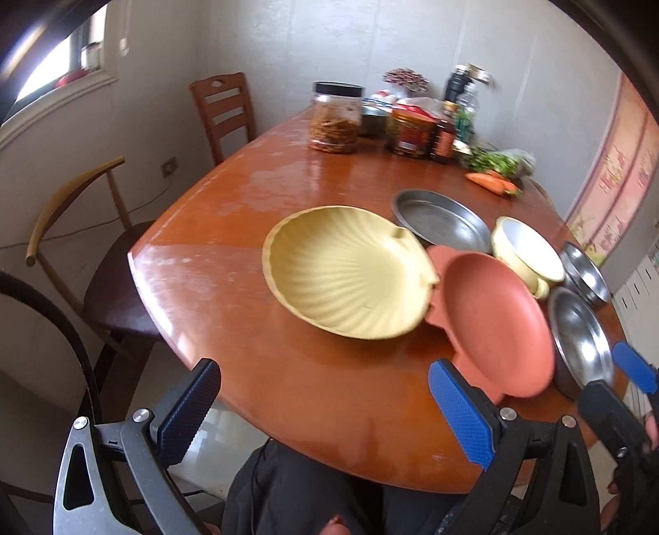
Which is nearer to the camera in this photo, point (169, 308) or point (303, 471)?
point (169, 308)

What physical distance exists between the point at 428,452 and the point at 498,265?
202 millimetres

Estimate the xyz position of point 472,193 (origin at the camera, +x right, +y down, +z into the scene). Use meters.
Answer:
(0.283, -0.184, 0.410)

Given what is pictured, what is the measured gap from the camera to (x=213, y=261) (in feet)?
0.748

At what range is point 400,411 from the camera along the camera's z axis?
15.6 centimetres

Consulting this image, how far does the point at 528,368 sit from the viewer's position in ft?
0.549

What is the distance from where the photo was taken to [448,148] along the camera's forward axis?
0.454 metres

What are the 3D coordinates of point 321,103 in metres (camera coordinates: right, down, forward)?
(-0.011, -0.326, 0.363)

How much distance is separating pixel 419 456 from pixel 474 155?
63.6 cm

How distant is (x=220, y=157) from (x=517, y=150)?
1.174m

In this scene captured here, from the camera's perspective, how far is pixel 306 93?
98.4cm

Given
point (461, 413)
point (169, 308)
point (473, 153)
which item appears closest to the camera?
point (461, 413)

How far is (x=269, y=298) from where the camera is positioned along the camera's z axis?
207 mm

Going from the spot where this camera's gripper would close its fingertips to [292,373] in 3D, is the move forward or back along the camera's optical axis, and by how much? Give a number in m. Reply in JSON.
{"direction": "forward", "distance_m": 0.038}

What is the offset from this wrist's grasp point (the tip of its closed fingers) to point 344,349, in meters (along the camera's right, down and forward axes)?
(0.013, 0.012, 0.054)

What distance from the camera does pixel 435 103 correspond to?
0.599 m

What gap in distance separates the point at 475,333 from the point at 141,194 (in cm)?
122.5

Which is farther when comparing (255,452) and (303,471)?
(255,452)

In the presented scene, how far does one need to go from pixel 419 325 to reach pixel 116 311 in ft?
2.320

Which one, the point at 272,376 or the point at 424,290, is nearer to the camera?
the point at 272,376

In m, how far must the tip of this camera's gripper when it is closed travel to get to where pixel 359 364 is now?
0.057

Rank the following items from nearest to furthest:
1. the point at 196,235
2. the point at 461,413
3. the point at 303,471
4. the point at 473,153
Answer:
the point at 461,413 < the point at 196,235 < the point at 303,471 < the point at 473,153

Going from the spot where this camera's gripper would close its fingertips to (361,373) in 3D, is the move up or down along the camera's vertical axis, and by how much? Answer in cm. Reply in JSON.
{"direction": "down", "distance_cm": 2.7}

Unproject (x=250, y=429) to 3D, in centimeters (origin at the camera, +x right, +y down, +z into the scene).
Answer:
(-26.1, 48.2, 73.5)

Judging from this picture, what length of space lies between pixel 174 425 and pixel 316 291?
15.7 cm

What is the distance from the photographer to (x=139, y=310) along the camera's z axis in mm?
516

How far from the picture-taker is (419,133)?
0.430 meters
